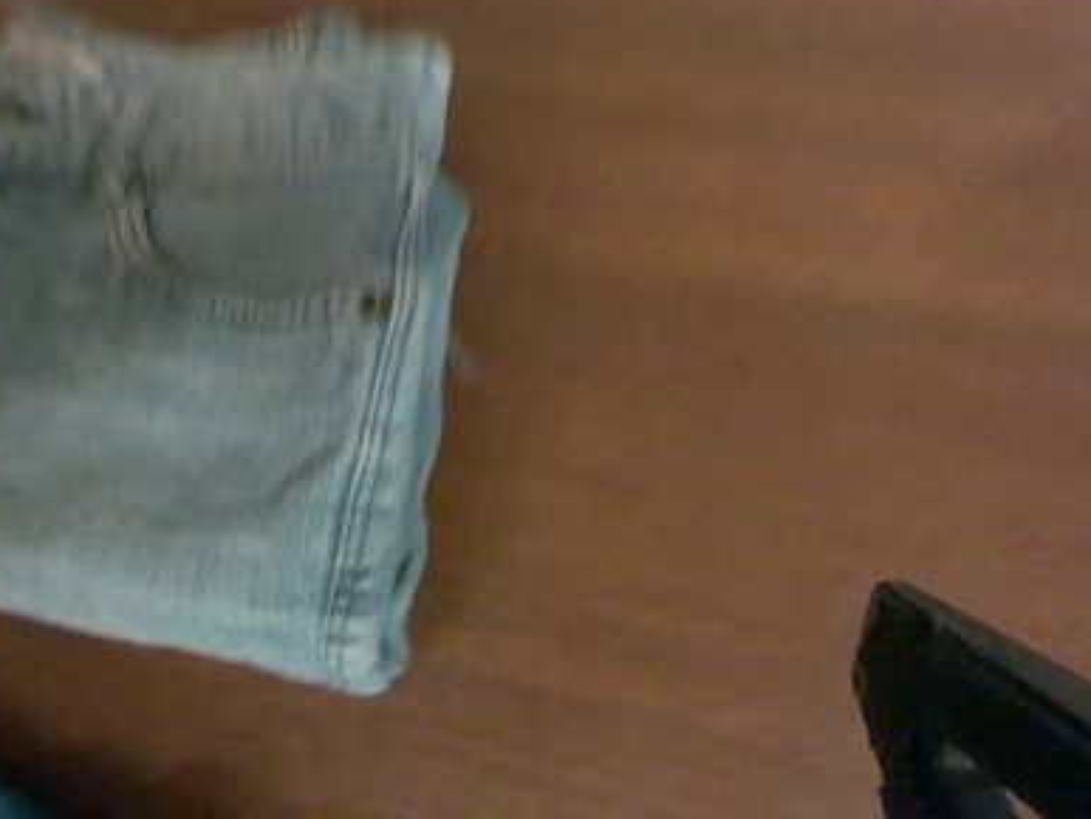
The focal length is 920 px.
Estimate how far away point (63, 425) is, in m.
0.296
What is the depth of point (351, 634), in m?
0.237
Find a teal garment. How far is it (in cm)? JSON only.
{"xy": [89, 422], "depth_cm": 29.3}
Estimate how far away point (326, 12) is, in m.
0.373
